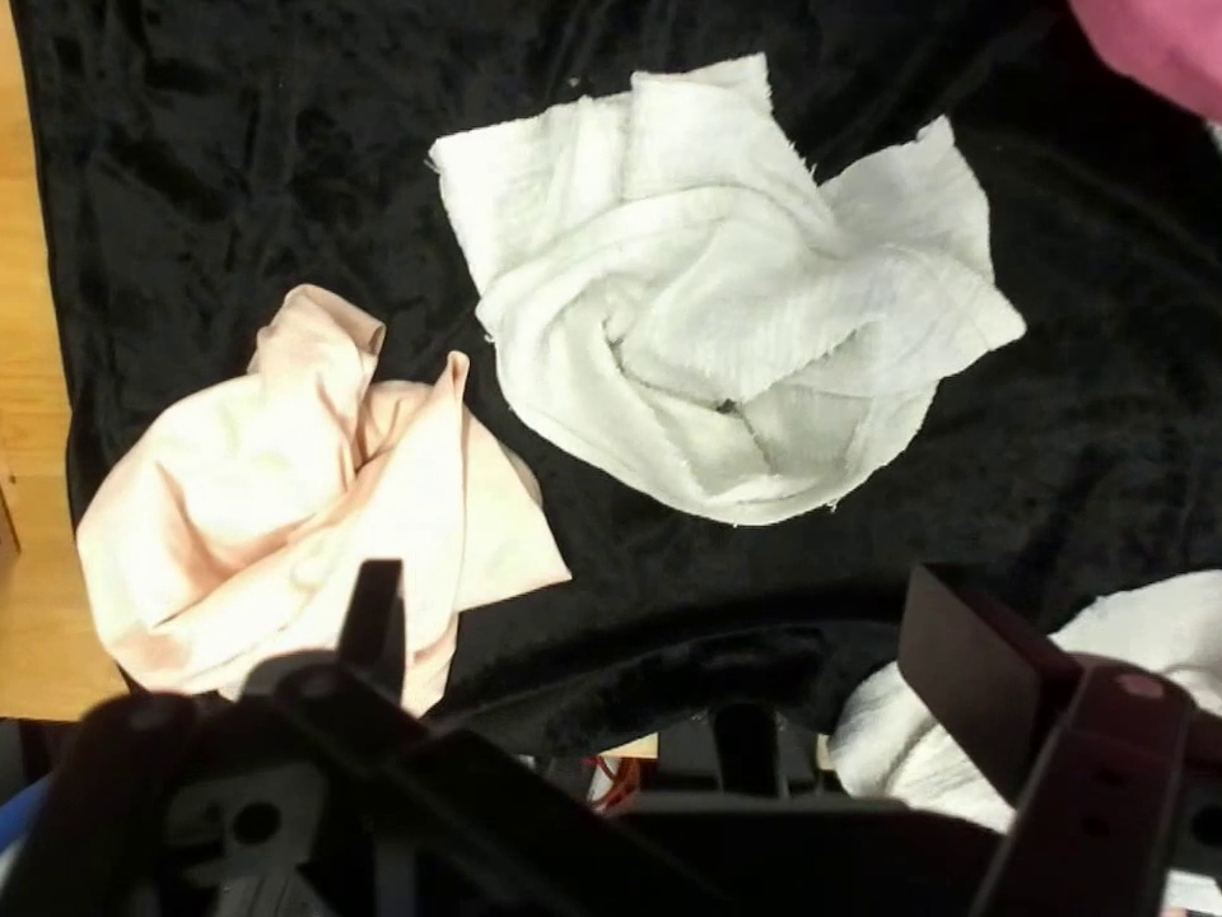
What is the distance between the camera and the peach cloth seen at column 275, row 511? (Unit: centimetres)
39.9 centimetres or so.
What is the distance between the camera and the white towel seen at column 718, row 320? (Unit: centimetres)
35.5 centimetres or so.
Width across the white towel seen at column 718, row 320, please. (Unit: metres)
About 0.208 metres.
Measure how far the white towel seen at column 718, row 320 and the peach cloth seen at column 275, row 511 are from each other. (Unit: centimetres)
About 19.8 centimetres, straight-line.
